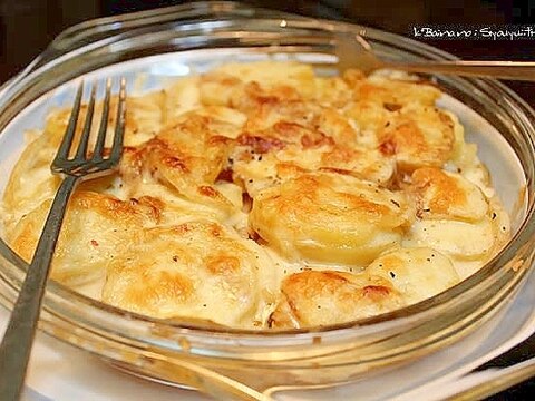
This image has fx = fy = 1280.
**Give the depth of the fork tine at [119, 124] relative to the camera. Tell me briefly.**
23.5 inches from the camera.

